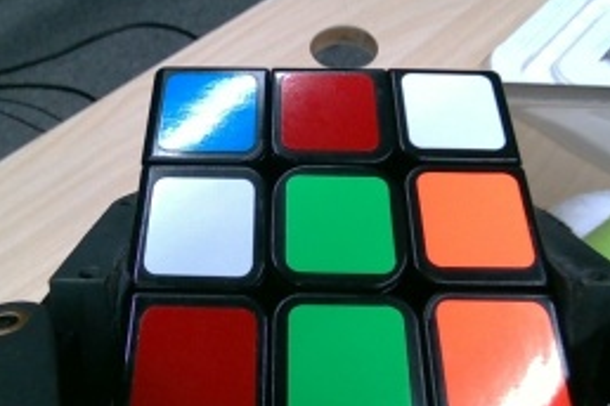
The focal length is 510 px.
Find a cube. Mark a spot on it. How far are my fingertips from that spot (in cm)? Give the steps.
Where the fingertips would meet: pixel (318, 230), depth ≈ 11.2 cm
Cube: pixel (339, 256), depth ≈ 7.5 cm
Ahead = object depth − fingertip depth = 7.5 − 11.2 = -3.7 cm
Right of the fingertips ≈ 0.0 cm
Down from the fingertips ≈ 0.2 cm
Distance = √(ahead² + right² + down²) = √((-3.7)² + 0.0² + 0.2²) = 3.7 cm
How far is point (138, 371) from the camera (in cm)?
6.7
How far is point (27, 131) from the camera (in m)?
1.214
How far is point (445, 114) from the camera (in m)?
0.087
